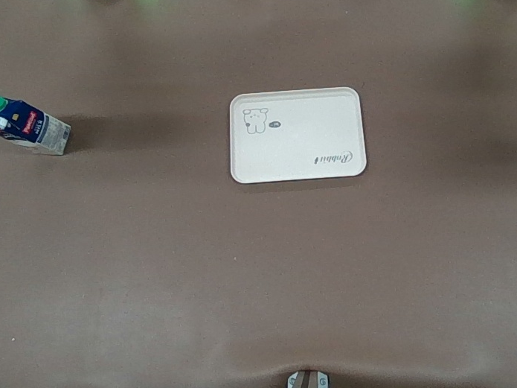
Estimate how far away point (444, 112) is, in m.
1.152
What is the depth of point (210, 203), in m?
1.085
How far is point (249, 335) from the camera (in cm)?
99.0
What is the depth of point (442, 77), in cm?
118.3
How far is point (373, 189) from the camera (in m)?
1.088
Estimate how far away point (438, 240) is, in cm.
104.3
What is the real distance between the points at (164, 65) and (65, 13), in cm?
31.5
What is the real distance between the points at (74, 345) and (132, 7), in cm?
81.0
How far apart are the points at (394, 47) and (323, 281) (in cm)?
59.0
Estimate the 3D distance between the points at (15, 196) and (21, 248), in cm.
12.2
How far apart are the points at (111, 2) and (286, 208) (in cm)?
71.8
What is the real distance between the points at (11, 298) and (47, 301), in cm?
7.8
